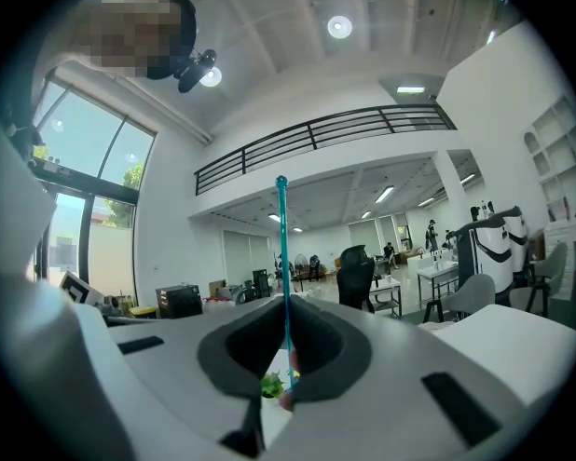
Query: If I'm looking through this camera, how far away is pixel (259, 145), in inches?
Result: About 108 inches
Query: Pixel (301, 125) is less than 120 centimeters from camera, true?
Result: Nope
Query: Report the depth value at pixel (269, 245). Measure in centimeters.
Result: About 649 centimeters
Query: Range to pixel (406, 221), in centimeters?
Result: About 485 centimeters
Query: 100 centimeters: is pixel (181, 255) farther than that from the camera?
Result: Yep
